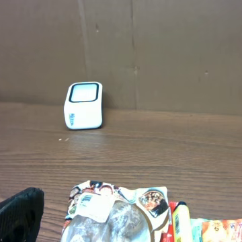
Query: From the wrist camera, does the bag @ x=113, y=212 show up left or right of the gripper?
Result: left
Query: I need the approach-axis distance from the fingertips to the bag @ x=113, y=212. Answer in cm. No need to be exact.
Result: 13cm
